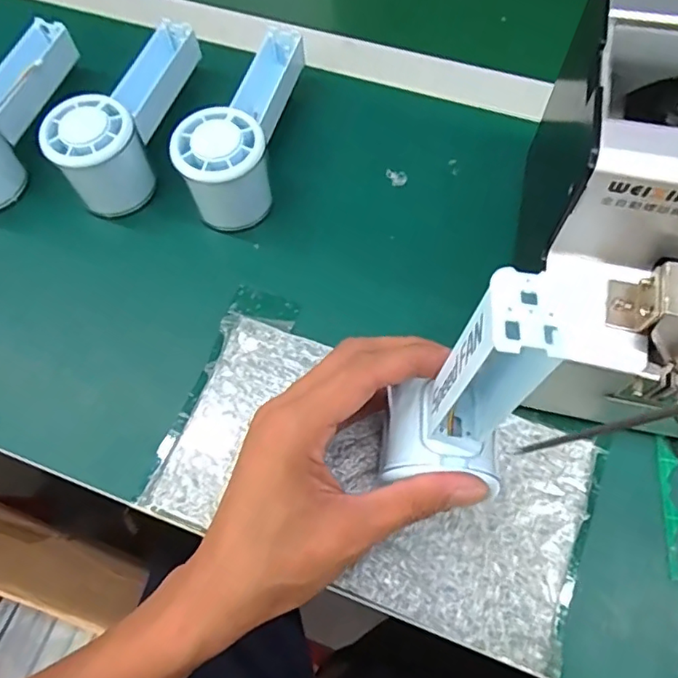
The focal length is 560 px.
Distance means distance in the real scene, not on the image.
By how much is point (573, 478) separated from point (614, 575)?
51mm

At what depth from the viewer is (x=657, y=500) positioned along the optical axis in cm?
30.3

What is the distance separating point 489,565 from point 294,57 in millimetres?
359

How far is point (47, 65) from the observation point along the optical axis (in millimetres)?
408

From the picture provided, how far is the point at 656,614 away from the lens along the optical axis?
28.2 cm

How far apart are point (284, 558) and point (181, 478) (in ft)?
0.334

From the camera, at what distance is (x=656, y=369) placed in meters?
0.255

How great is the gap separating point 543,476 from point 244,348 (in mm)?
188

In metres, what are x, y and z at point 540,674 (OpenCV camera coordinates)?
(0.097, 0.162, 0.271)

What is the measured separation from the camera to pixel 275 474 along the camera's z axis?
0.787 feet

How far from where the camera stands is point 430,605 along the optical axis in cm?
28.2

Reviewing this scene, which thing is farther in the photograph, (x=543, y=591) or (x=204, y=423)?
(x=204, y=423)

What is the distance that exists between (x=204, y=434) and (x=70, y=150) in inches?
7.67

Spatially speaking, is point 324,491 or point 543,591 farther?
point 543,591

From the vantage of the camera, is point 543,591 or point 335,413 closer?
point 335,413

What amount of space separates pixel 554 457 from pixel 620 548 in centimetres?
5.5

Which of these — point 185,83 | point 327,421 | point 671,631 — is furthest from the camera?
point 185,83

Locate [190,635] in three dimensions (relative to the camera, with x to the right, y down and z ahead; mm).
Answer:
(-65, 130, 246)

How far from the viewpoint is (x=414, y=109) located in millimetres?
425

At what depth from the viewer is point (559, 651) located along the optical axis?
0.275m

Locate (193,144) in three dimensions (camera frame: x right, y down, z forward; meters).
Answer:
(-0.089, -0.119, 0.345)

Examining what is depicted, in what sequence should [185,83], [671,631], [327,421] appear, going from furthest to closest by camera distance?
[185,83], [671,631], [327,421]

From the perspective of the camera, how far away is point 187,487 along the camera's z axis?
31.3cm
